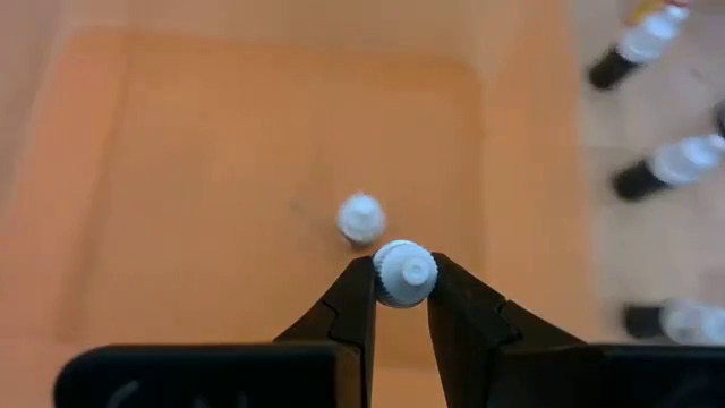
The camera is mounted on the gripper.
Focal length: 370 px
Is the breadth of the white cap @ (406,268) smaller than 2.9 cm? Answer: yes
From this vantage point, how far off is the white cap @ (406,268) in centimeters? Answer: 9.0 cm
